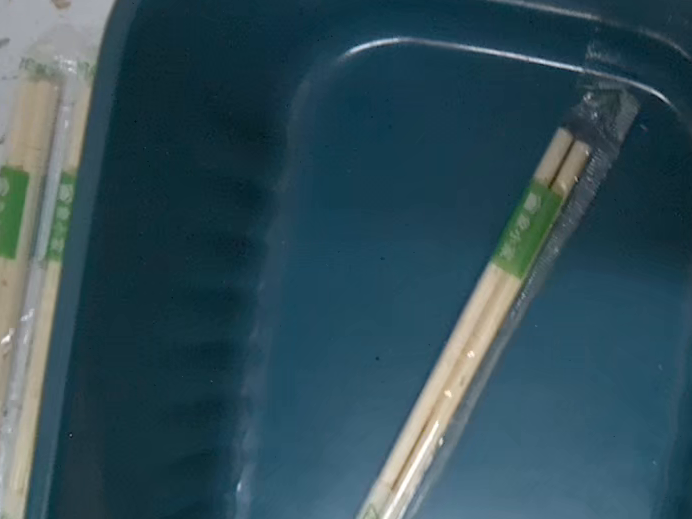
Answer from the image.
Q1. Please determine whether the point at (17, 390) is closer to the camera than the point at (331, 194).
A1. No.

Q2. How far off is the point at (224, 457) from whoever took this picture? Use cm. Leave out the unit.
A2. 23.6

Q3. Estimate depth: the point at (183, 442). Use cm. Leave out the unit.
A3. 23.2

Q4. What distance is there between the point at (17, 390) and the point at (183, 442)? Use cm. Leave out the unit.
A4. 6.5

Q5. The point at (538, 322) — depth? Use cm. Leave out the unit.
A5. 20.1

